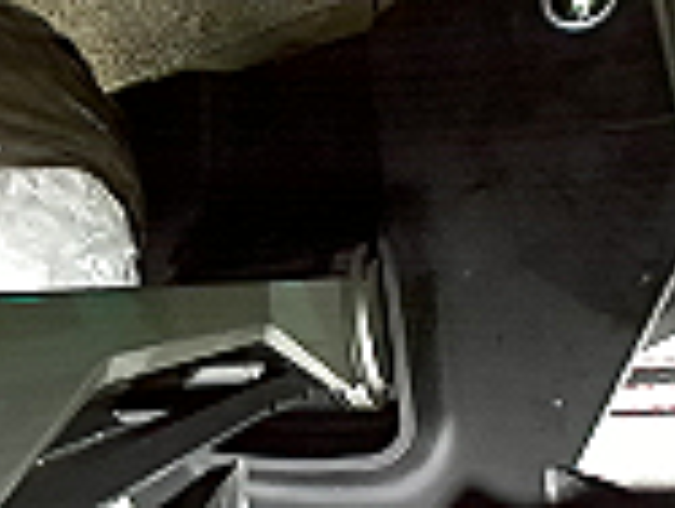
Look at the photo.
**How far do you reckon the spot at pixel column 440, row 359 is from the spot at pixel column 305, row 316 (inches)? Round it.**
6

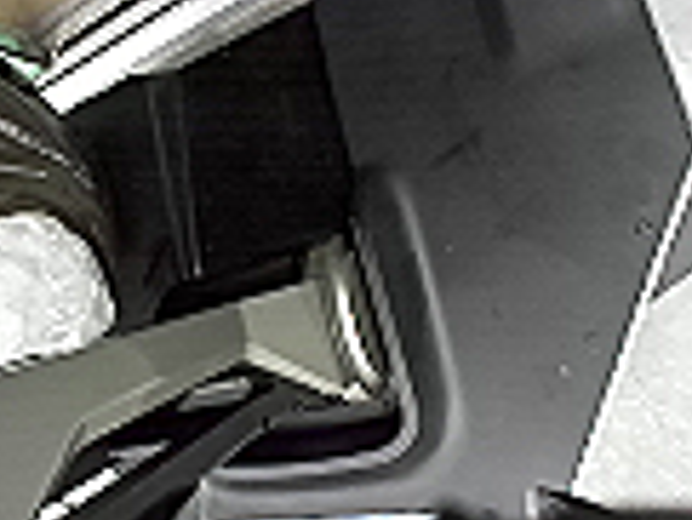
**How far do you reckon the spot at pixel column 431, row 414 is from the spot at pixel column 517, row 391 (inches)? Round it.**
3

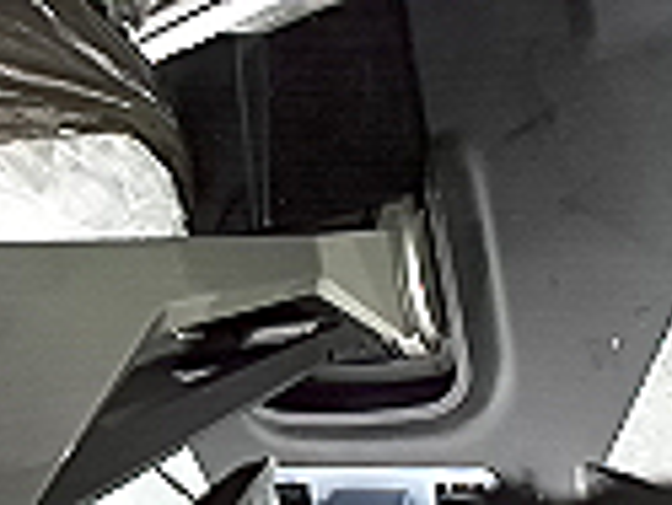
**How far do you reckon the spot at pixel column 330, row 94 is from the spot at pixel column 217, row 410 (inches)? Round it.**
15

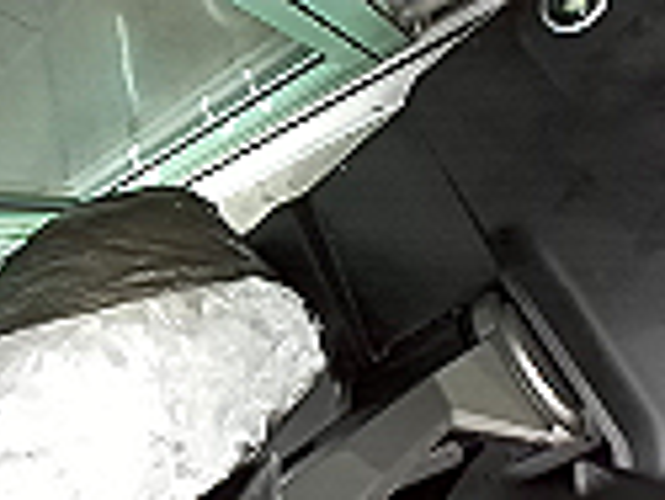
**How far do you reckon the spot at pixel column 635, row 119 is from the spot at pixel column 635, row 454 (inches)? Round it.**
11

